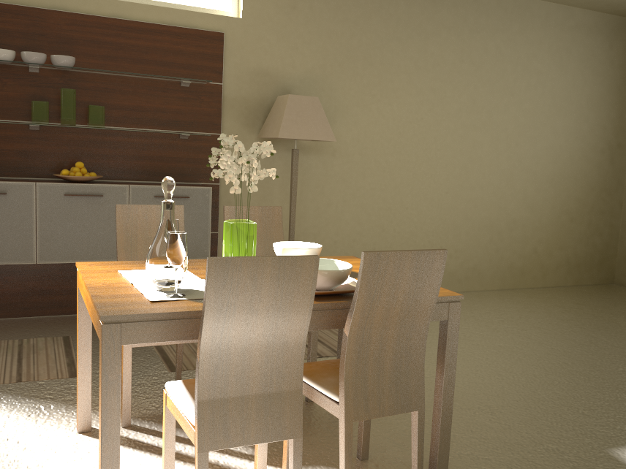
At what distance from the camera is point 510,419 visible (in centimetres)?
337

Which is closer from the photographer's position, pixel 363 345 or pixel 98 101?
pixel 363 345

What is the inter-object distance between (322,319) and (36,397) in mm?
1873

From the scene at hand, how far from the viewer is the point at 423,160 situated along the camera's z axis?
20.3ft

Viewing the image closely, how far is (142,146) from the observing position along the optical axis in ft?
16.7

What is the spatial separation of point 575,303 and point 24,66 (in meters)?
5.26

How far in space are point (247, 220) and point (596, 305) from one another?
4716 mm

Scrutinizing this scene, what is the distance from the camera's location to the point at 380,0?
5798 millimetres

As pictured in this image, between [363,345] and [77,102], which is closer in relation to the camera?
[363,345]

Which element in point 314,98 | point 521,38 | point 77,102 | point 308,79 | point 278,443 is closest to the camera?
point 278,443

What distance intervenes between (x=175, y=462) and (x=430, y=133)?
4.29 metres

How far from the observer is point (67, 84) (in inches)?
190

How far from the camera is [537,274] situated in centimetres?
699

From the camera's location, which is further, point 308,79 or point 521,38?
point 521,38

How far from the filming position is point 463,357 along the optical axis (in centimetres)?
441

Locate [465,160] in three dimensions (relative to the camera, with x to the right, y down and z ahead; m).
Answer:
(1.52, -0.74, 6.40)

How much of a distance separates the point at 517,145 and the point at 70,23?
4335mm

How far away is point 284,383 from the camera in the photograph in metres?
2.14

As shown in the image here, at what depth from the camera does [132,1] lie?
5.06 m

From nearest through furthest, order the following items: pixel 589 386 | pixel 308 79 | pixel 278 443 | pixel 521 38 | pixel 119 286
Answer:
pixel 119 286, pixel 278 443, pixel 589 386, pixel 308 79, pixel 521 38

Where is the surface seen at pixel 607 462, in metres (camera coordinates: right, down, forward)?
(1.35, 1.05, 2.92)

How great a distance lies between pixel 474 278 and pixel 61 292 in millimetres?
3944

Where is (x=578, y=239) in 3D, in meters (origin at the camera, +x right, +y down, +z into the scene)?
(2.97, 0.05, 7.17)
